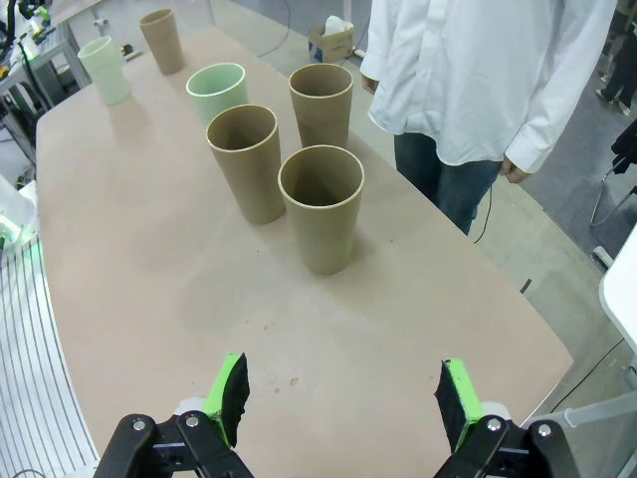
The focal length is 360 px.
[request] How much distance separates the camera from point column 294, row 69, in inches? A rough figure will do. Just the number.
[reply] 88
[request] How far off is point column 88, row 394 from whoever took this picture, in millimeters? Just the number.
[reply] 401
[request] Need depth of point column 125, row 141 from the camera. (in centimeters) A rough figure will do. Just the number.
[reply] 65
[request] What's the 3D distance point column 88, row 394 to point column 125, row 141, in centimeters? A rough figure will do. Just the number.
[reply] 51
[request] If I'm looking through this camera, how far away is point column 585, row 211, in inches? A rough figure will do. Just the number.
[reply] 61
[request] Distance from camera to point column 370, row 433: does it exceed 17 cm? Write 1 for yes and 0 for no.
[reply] 1
